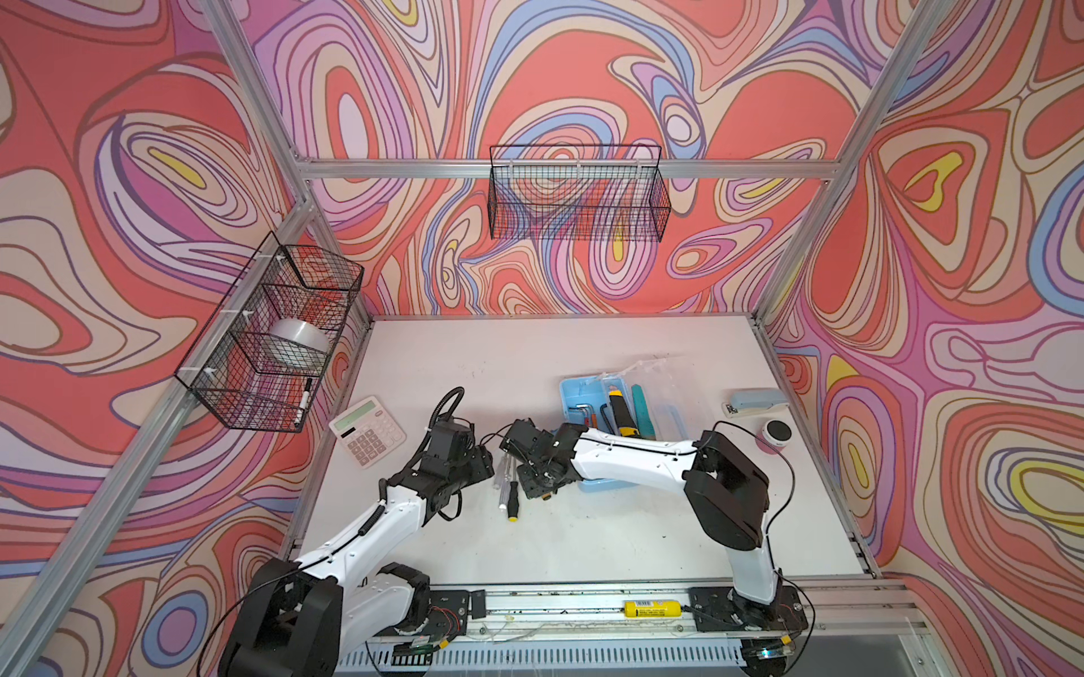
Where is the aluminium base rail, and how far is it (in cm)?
(880, 609), 76.9 cm
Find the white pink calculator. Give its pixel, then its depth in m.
(370, 432), 0.965 m
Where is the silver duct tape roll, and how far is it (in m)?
(300, 346), 0.711 m
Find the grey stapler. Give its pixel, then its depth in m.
(744, 401), 0.984 m
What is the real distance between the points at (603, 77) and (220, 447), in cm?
98.9
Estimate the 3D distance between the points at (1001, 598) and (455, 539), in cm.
88.0
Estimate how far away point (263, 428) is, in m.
0.696
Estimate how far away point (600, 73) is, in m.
0.816
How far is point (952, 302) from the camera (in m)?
0.679
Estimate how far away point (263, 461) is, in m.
0.827
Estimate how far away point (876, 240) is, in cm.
84.1
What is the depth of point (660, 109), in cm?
86.7
